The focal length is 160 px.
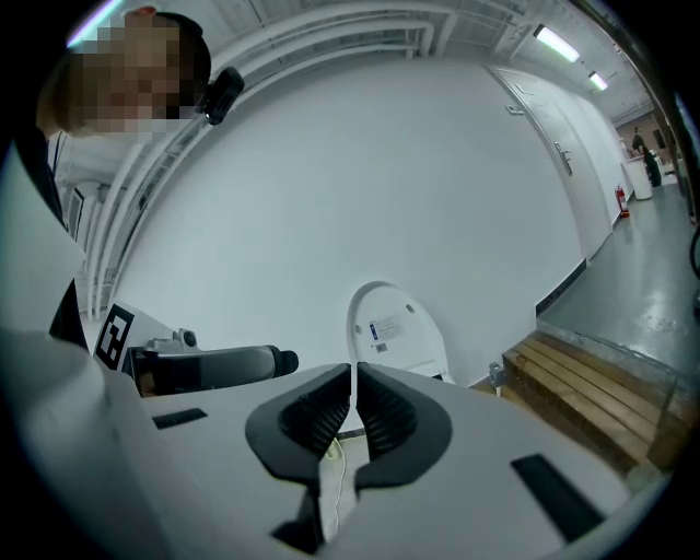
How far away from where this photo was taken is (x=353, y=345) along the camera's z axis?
787 mm

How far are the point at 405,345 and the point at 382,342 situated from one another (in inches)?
4.35

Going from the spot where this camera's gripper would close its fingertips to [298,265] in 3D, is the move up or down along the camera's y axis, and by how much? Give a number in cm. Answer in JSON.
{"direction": "up", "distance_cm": 13.7}

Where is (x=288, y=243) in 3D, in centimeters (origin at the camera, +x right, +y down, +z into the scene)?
(-35.1, -20.4, 84.9)

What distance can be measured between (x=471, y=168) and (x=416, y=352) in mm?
1074

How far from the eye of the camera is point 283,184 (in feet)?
2.699

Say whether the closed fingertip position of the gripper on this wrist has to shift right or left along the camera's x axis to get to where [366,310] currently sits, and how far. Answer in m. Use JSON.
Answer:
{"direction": "right", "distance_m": 0.075}

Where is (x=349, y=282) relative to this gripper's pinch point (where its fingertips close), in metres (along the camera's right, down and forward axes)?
(-0.011, -0.043, 0.737)

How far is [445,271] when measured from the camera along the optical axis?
80.6cm

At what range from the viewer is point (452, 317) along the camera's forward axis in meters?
0.829

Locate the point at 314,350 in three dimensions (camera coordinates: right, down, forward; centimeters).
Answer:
(-22.1, 40.0, 89.5)

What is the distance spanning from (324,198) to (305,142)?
40.2 cm

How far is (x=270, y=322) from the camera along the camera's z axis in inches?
35.43

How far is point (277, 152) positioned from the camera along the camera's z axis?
806 millimetres

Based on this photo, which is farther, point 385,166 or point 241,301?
point 241,301

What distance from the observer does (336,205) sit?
0.813 m

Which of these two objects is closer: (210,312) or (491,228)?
(491,228)

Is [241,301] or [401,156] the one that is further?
[241,301]

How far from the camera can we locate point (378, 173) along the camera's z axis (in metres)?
0.781

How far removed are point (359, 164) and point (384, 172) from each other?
142mm

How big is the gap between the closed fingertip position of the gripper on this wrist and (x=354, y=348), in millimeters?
735

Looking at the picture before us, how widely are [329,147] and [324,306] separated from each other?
2.959ft

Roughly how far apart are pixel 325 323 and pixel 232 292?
633mm

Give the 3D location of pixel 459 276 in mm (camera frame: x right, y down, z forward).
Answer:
(577, -26, 803)

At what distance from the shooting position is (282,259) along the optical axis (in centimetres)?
86.0
